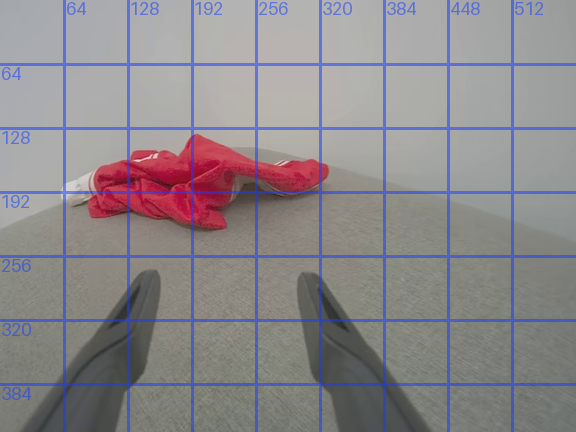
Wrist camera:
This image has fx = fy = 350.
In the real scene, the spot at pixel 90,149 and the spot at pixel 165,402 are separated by 93.0 cm, point to point.
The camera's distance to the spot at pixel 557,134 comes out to 51.3 cm.
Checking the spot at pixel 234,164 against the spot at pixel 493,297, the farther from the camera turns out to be the spot at pixel 234,164.
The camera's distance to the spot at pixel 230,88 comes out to 89.5 cm.
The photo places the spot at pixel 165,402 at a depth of 19.6 cm.
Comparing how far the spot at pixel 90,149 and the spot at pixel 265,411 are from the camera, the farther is the spot at pixel 90,149.
